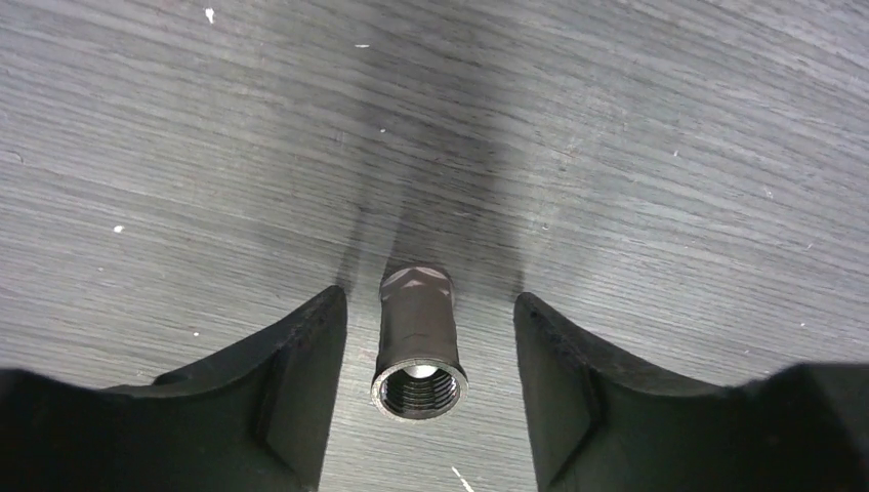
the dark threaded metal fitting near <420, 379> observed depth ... 5 in.
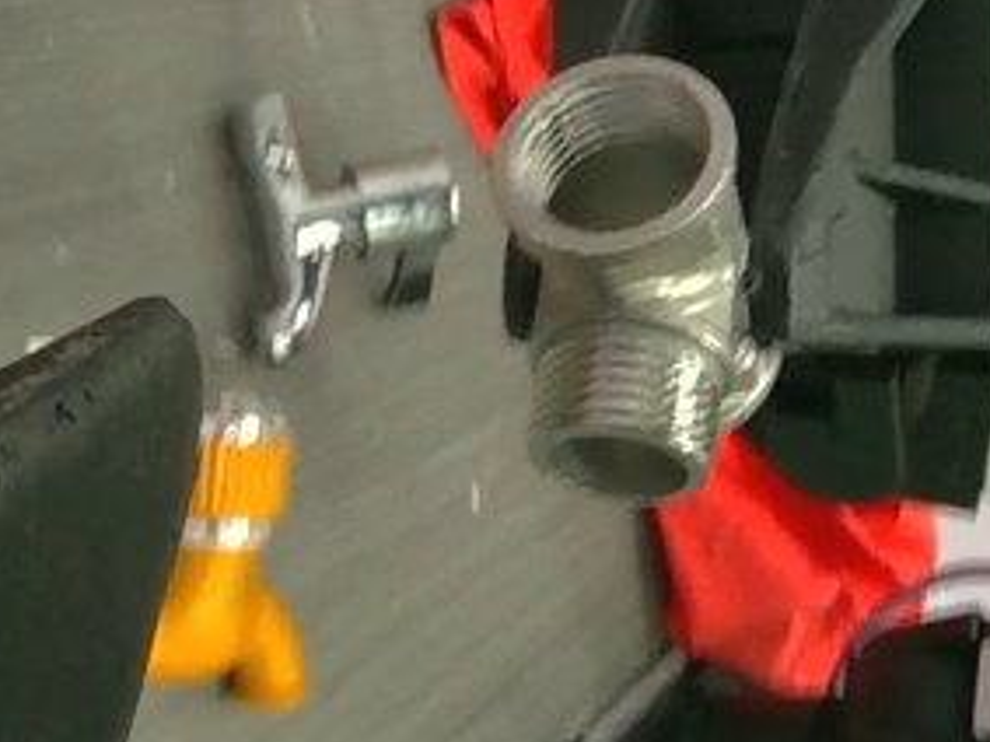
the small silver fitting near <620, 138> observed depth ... 7 in.
